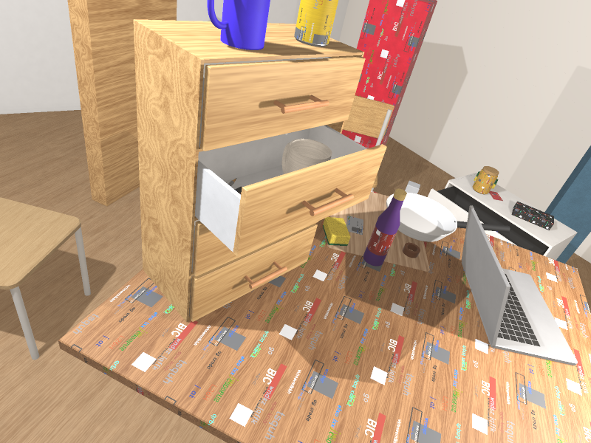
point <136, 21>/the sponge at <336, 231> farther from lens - the sponge at <336, 231>
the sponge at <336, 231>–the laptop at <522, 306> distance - 54 centimetres
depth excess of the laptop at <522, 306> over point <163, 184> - 36 centimetres
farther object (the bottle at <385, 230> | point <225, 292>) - the bottle at <385, 230>
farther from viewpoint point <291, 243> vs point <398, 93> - point <398, 93>
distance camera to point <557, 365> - 96 centimetres
